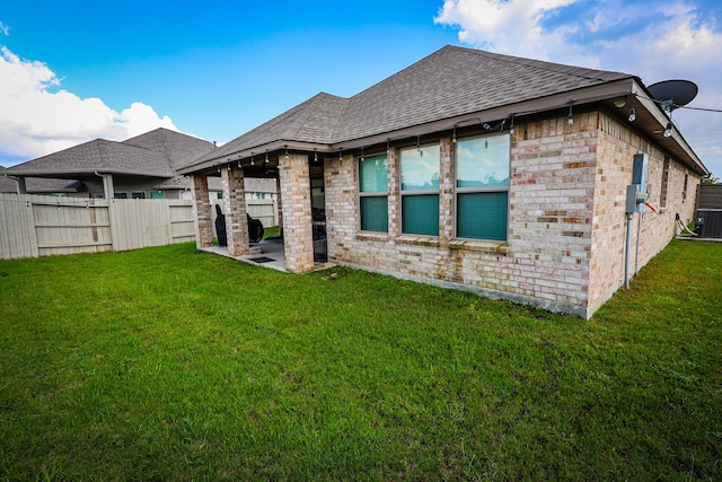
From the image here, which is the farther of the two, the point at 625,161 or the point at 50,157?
the point at 50,157

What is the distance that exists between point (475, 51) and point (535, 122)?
3.36 metres

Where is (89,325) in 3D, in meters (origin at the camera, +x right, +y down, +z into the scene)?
(-3.63, 1.13, 4.13)

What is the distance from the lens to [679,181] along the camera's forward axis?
1027cm

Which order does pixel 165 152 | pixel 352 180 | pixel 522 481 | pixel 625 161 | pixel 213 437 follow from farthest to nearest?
pixel 165 152, pixel 352 180, pixel 625 161, pixel 213 437, pixel 522 481

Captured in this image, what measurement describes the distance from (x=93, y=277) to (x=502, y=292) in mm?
8326

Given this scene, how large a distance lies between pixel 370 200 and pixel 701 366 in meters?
4.98

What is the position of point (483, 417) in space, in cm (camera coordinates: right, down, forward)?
(89, 128, 224)

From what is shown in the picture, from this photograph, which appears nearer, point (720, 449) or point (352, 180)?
point (720, 449)

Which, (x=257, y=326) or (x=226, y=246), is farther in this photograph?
(x=226, y=246)

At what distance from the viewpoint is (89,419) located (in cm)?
230

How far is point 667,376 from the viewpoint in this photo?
8.80 feet

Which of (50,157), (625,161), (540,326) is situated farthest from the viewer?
(50,157)

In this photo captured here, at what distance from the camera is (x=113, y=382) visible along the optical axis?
2787 millimetres

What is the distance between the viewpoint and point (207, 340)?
363cm

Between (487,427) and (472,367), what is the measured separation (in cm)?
78

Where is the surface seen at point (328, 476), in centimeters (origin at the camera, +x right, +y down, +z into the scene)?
(-18, 135, 177)

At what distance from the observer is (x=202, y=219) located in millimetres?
10109

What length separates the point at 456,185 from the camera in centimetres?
495

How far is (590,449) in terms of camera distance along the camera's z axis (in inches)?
76.0

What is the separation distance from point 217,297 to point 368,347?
3182mm

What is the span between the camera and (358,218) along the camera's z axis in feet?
21.5

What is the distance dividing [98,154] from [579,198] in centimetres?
1981
